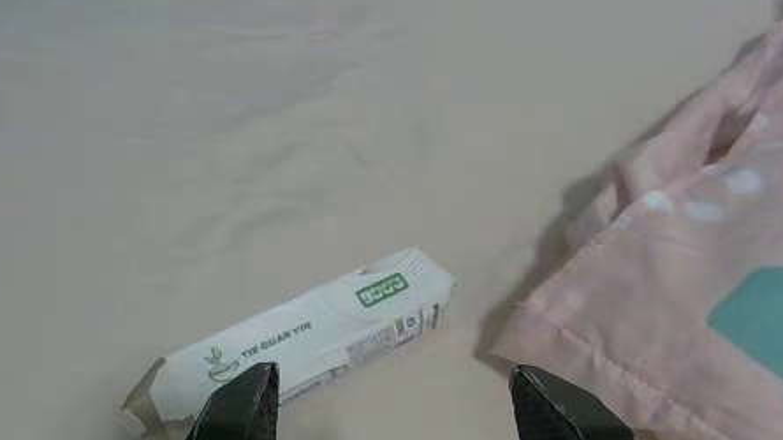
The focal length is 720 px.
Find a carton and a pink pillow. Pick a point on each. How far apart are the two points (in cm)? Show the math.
Carton: pixel (294, 344), depth ≈ 32.7 cm
Pink pillow: pixel (762, 282), depth ≈ 28.2 cm
Offset in the image plane ≈ 19.0 cm
Depth offset = 32.7 − 28.2 = 4.5 cm
Total distance = √(offset in the image plane² + depth offset²) = √(19.0² + 4.5²) = 19.5 cm
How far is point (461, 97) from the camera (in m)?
0.453
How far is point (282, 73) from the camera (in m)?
0.463
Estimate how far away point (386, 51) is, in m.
0.476
